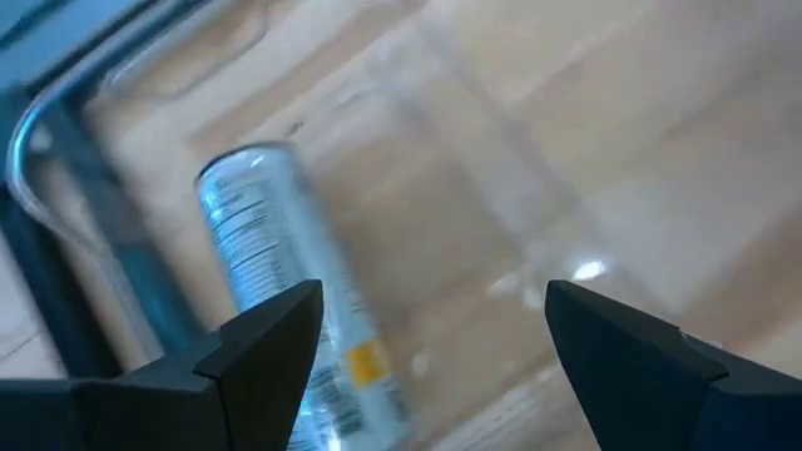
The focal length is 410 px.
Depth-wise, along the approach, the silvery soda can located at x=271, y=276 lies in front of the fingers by 7 centimeters.
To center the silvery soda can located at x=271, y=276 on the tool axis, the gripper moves 7 centimeters left and 3 centimeters down.
